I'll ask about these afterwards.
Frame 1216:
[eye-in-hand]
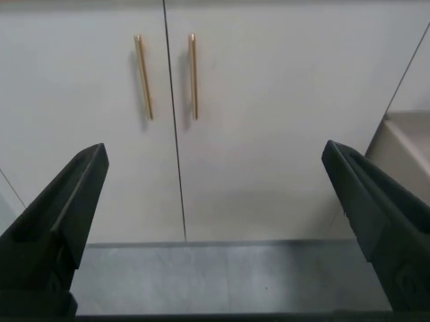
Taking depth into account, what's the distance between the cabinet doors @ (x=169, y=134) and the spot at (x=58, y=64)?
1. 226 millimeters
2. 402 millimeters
1. 226 millimeters
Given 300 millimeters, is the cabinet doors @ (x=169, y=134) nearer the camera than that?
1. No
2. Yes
1. No
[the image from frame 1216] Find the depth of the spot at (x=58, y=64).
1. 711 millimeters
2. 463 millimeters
2. 463 millimeters
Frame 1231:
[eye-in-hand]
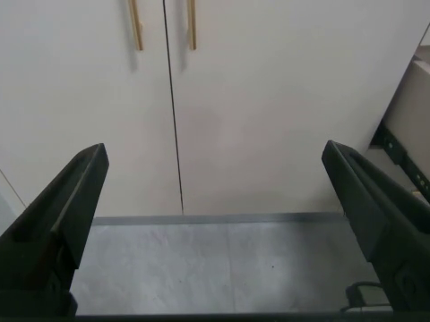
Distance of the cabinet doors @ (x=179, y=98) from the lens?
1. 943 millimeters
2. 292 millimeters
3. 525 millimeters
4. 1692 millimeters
3. 525 millimeters
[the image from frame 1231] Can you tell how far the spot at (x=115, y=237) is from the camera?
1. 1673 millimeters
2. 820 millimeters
2. 820 millimeters
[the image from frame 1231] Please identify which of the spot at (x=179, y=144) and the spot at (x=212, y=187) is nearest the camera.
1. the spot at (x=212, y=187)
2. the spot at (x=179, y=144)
2. the spot at (x=179, y=144)
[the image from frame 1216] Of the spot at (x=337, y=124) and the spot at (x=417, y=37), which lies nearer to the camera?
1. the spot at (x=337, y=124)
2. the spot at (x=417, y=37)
2. the spot at (x=417, y=37)
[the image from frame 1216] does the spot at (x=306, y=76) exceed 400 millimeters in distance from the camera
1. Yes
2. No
1. Yes
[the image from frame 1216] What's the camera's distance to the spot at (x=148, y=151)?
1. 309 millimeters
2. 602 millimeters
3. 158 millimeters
2. 602 millimeters
